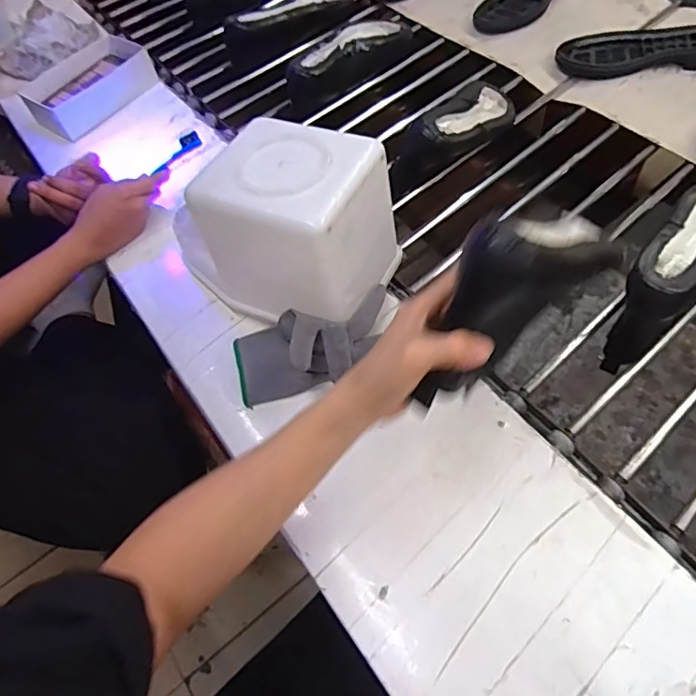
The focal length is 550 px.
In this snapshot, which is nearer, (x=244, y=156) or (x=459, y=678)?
(x=459, y=678)

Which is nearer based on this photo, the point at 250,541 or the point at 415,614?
the point at 250,541

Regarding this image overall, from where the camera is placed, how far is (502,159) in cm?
73.3

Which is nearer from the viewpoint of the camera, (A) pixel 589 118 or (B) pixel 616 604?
(B) pixel 616 604

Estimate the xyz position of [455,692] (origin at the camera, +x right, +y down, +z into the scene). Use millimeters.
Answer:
(79, 245, 430)

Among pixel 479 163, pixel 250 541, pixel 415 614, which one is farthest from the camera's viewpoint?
pixel 479 163

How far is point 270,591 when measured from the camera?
1252 mm

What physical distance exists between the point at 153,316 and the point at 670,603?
55.5cm

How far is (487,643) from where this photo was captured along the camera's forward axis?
0.442 meters

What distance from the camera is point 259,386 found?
1.834 ft

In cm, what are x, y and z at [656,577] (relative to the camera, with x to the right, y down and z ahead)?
(24.0, 17.4, 44.6)

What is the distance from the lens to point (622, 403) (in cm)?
71.5

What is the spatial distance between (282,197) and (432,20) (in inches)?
26.71

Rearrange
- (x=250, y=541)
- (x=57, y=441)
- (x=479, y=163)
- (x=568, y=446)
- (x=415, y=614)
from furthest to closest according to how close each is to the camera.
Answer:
1. (x=57, y=441)
2. (x=479, y=163)
3. (x=568, y=446)
4. (x=415, y=614)
5. (x=250, y=541)

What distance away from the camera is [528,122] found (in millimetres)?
752

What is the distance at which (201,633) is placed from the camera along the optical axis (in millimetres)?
1229

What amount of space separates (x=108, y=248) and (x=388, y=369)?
46.2 centimetres

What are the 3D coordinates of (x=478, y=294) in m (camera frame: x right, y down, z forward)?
(0.086, -0.038, 0.358)

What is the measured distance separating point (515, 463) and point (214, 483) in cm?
26.3

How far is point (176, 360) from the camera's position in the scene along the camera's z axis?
0.599m

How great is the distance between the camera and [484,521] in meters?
0.482

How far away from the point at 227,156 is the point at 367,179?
13.6 centimetres

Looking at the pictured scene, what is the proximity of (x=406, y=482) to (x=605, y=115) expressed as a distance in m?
0.614
